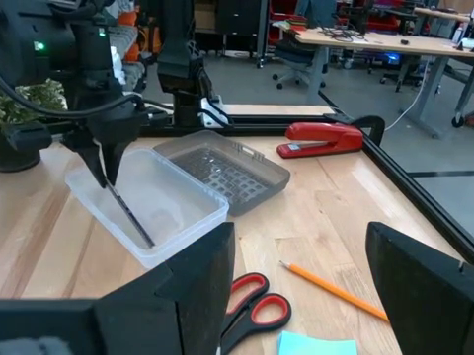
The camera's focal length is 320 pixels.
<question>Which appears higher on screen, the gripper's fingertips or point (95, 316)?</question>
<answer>the gripper's fingertips</answer>
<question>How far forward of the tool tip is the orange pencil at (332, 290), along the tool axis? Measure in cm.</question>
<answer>approximately 20.2 cm</answer>
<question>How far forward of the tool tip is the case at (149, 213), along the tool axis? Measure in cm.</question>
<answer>approximately 30.0 cm</answer>
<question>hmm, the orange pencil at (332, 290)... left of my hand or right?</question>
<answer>right</answer>
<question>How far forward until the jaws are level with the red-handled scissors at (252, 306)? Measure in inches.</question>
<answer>approximately 6.7 in</answer>
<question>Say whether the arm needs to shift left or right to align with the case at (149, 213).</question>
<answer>left</answer>
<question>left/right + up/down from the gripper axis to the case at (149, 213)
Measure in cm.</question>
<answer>17.6 cm to the left, 14.4 cm down</answer>
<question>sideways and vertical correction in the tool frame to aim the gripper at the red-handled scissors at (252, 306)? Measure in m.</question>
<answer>0.028 m to the left, 0.186 m down</answer>
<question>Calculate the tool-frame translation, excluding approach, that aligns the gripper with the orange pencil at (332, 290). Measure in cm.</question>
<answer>6.2 cm to the right, 19.2 cm down</answer>
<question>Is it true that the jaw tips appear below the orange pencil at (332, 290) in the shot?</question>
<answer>no</answer>
